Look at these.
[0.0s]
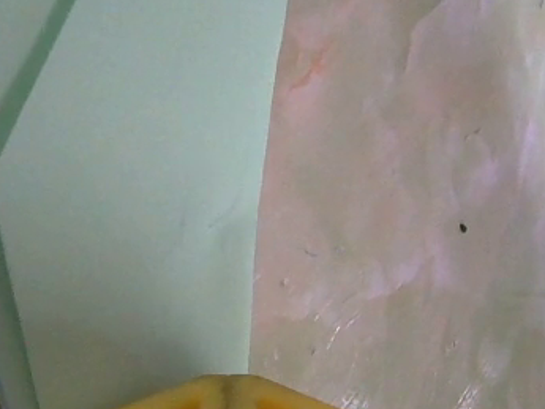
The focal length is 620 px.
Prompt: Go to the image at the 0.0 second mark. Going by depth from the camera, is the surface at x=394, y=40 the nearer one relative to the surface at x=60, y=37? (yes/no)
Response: no

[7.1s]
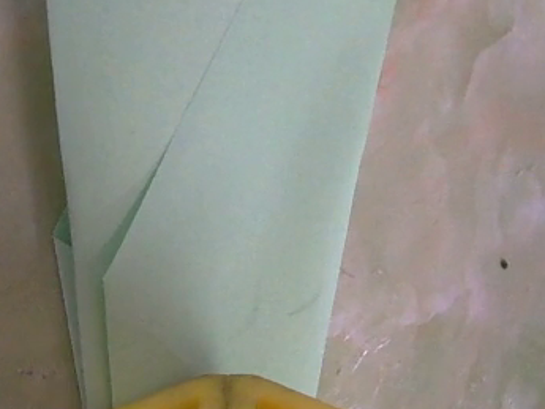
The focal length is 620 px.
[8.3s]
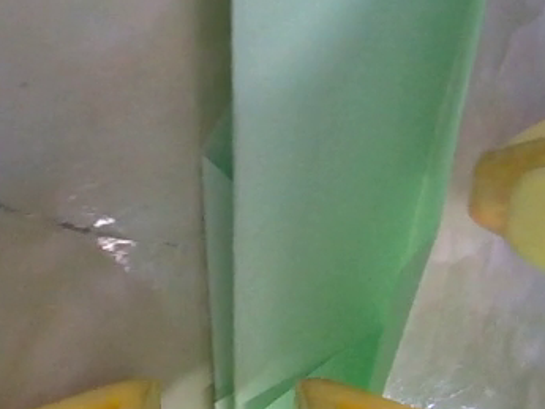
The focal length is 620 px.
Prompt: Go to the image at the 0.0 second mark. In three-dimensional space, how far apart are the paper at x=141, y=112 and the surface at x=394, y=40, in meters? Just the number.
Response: 0.07

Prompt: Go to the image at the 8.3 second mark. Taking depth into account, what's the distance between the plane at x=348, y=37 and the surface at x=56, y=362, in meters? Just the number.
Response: 0.07

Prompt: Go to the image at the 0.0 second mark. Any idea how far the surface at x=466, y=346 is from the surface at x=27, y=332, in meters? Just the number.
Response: 0.13

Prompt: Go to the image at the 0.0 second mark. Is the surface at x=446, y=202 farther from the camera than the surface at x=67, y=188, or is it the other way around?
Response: surface at x=446, y=202

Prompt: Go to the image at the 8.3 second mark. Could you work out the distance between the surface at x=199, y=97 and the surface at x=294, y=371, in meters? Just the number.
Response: 0.06

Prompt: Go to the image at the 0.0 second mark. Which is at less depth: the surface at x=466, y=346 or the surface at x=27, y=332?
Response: surface at x=27, y=332

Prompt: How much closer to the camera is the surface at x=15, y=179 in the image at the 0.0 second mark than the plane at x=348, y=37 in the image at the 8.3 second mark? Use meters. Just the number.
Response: 0.04

